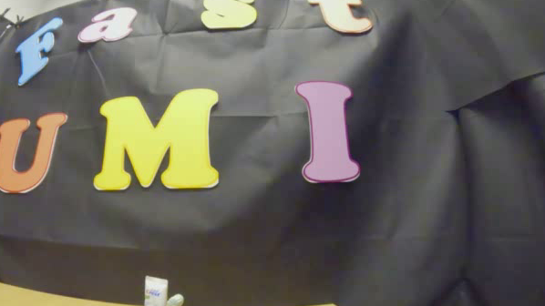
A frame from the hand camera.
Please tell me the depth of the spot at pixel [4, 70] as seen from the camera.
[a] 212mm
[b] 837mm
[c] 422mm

[b]

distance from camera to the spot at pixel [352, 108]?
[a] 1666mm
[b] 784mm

[b]

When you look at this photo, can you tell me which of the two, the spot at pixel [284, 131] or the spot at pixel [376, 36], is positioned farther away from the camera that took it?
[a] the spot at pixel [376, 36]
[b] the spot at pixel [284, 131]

[a]

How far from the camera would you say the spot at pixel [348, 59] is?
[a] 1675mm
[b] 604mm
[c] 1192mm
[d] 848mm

[d]

